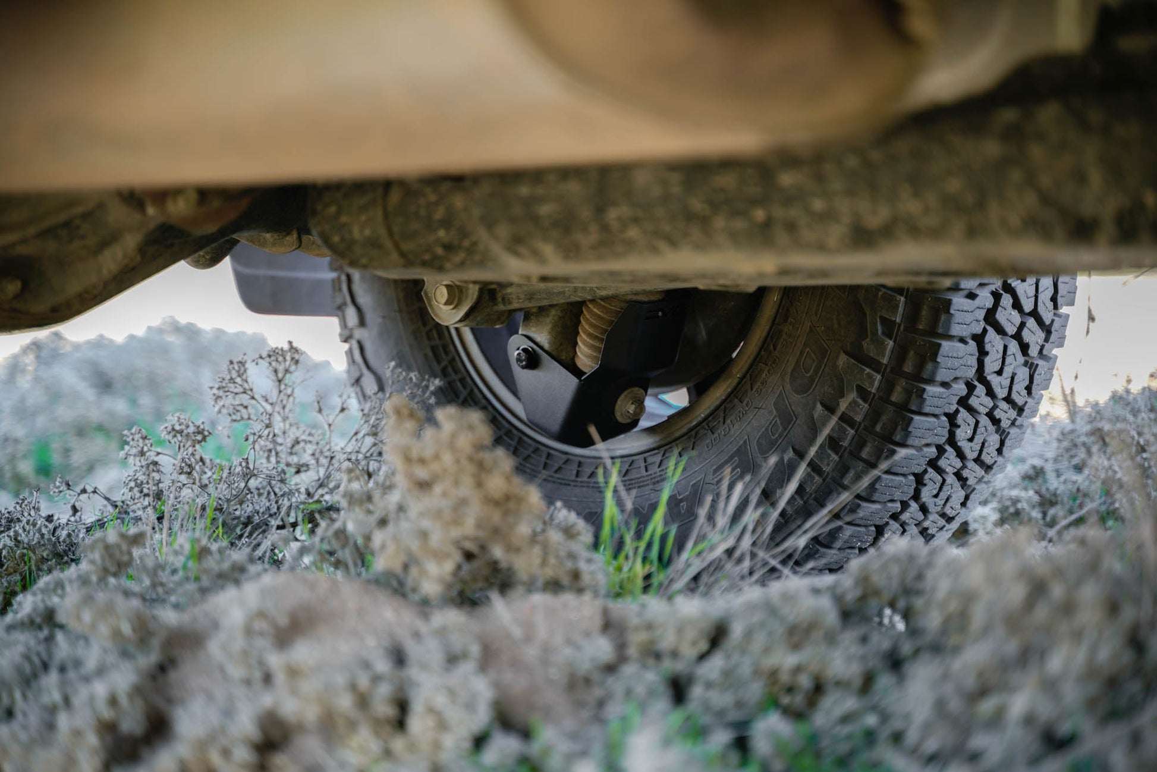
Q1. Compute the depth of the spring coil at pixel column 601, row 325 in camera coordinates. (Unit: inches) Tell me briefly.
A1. It's about 51 inches away.

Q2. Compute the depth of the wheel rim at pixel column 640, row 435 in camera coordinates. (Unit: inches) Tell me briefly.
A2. It's about 55 inches away.

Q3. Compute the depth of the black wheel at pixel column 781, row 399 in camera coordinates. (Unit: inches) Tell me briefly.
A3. It's about 49 inches away.

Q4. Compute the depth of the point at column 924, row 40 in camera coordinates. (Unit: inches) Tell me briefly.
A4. It's about 25 inches away.

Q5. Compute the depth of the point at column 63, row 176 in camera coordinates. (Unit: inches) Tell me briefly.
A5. It's about 31 inches away.

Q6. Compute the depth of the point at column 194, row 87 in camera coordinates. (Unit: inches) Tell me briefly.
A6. It's about 29 inches away.

